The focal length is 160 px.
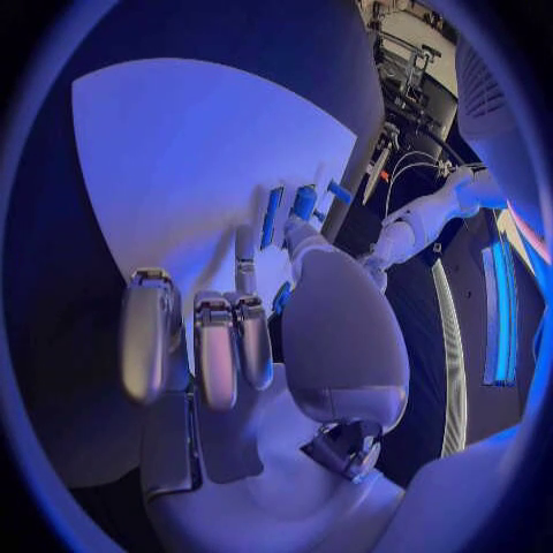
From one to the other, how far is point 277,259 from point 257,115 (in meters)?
0.176

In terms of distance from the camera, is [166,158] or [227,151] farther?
[227,151]

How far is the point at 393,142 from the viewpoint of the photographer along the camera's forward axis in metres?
0.922

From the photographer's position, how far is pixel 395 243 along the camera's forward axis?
0.340m

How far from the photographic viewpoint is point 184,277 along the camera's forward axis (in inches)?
4.29

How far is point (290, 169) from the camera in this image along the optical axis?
0.476ft

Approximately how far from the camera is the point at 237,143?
0.086 metres

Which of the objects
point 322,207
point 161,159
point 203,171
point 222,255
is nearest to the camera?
point 161,159

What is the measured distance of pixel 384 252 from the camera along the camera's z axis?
0.358 m

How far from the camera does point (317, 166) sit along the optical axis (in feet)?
0.598

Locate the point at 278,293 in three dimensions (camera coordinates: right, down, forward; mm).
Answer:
(12, 33, 355)

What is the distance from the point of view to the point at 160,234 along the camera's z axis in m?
0.077

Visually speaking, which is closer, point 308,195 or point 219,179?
point 219,179

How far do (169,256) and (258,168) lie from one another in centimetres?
8.5

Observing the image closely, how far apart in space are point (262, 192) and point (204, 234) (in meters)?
0.059

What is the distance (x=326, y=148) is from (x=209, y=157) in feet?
0.560

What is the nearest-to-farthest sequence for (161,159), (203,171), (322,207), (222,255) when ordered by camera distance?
(161,159)
(203,171)
(222,255)
(322,207)

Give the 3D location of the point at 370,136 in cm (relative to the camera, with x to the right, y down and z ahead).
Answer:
(29.5, -33.7, 34.4)

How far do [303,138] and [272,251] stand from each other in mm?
122

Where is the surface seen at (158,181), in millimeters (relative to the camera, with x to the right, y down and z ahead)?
(-59, -38, 61)

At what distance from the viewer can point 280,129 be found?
4.16 inches

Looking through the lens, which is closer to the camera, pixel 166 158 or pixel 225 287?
pixel 166 158

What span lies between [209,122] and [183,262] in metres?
0.076
